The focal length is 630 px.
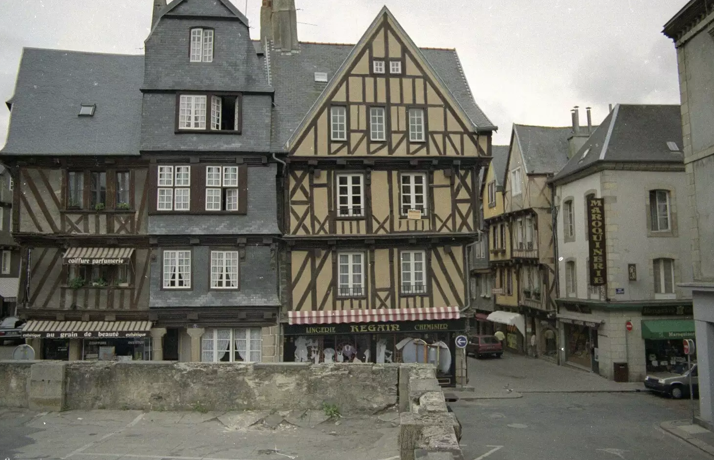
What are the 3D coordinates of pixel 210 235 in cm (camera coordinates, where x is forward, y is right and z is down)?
(2061, -479, 17)

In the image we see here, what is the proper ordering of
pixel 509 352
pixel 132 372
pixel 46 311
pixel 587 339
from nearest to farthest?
pixel 132 372, pixel 46 311, pixel 587 339, pixel 509 352

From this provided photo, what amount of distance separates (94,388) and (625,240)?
21686mm

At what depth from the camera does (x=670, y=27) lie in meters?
17.0

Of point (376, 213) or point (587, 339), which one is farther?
point (587, 339)

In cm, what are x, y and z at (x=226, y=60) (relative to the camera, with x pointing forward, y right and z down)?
(2183, -452, -588)

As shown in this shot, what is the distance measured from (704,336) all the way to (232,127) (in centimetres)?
1574

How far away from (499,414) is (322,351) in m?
6.38

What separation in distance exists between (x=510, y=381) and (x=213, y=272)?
12615 millimetres

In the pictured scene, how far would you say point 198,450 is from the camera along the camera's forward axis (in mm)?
8746

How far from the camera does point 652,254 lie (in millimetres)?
25964

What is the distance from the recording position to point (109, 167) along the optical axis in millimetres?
20885

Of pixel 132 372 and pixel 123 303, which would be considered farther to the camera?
pixel 123 303

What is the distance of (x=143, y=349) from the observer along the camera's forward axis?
68.6ft

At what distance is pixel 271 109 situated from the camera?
74.1 ft

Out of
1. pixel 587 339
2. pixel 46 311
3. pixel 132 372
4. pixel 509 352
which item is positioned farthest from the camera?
pixel 509 352

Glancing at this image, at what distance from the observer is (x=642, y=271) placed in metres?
26.0

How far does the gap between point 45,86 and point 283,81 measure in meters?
8.45

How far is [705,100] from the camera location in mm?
15869

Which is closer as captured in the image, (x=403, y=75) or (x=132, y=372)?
(x=132, y=372)

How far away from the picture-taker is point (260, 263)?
20975 millimetres

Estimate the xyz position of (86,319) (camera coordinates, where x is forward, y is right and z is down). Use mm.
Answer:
(20338, -8742, 2908)

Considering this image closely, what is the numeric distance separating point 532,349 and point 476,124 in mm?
15071
